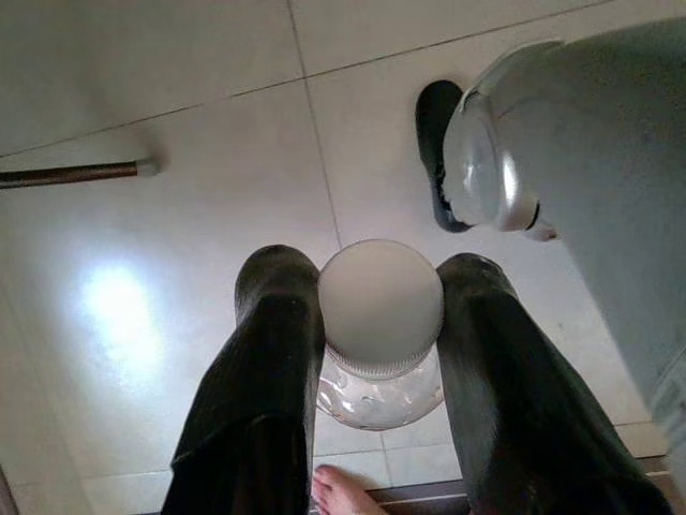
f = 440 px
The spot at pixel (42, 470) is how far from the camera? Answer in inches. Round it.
34
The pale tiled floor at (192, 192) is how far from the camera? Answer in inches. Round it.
26
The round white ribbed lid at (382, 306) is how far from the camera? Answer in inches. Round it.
3
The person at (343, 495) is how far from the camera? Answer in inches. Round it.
28
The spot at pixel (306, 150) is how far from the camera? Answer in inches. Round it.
24
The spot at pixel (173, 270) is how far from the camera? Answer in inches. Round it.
27
